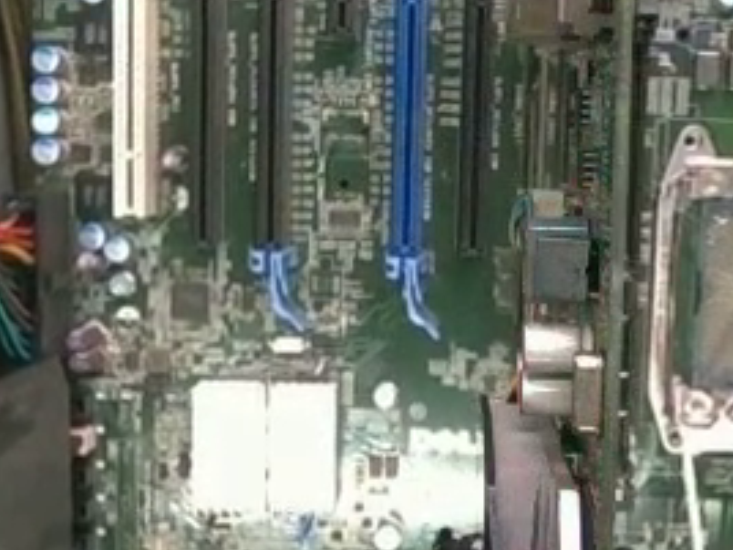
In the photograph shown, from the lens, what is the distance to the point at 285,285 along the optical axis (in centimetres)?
33.3

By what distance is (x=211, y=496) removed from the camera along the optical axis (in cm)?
34.4

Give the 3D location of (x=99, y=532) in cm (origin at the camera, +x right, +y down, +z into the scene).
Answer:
(-8.4, 8.2, 35.6)

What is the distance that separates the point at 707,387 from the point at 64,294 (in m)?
0.20

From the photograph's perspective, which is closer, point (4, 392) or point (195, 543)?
point (4, 392)

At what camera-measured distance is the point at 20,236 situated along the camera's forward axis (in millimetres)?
316

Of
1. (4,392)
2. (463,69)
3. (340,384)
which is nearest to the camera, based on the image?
(4,392)

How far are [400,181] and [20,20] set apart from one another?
0.12 meters

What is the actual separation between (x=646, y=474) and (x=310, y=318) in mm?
117

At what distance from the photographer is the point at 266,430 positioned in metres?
0.34

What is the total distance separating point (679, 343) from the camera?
1.084 ft

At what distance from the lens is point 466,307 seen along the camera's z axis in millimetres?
335

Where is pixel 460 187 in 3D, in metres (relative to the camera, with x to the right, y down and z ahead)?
(0.029, -0.026, 0.324)

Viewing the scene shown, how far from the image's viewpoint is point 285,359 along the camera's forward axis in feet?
1.12

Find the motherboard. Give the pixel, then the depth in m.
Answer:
(294,433), 0.339 m

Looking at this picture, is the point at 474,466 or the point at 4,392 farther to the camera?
the point at 474,466

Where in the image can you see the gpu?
[537, 488]

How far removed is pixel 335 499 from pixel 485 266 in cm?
8.7

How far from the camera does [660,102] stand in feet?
1.06
